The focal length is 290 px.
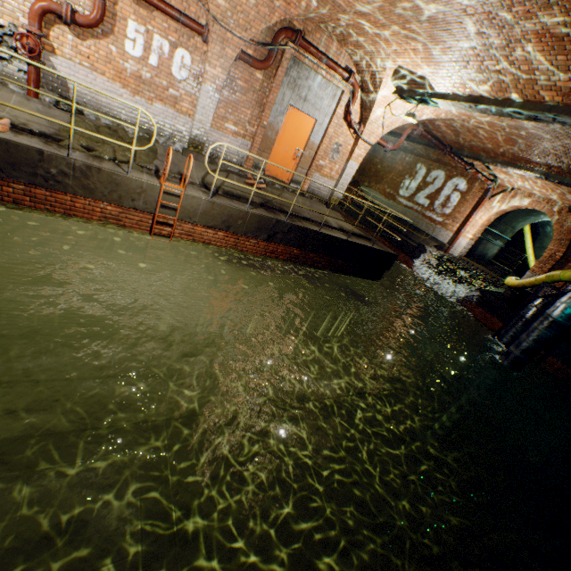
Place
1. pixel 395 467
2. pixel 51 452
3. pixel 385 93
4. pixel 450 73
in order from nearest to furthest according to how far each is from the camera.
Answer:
pixel 51 452 < pixel 450 73 < pixel 385 93 < pixel 395 467

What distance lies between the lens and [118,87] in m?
6.82

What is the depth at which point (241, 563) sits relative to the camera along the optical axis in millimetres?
5715

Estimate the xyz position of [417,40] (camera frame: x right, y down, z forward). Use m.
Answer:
(2.80, -5.18, 6.04)

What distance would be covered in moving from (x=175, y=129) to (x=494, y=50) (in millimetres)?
7237

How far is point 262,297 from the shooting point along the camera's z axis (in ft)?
31.2

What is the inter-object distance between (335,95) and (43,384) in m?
11.1

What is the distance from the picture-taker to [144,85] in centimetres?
699

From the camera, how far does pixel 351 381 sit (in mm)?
11609

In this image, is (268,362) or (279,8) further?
(268,362)

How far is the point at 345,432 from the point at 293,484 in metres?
2.74

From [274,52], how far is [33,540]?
11.5 meters

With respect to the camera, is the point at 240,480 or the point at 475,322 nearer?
the point at 240,480

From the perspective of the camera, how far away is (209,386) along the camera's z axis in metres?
8.51

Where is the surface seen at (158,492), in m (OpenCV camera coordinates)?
(-2.67, 4.34, 6.00)

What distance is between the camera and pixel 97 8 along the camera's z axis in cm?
588

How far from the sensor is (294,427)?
8.89 metres

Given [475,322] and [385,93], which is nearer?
[385,93]

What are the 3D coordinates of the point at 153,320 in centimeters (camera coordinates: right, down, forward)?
(-382, 102, 830)

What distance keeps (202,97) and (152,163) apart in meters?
2.24

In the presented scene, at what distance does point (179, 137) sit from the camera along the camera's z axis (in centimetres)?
791

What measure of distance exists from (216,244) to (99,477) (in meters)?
5.75

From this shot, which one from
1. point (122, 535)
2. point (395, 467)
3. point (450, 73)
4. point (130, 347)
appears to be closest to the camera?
point (122, 535)
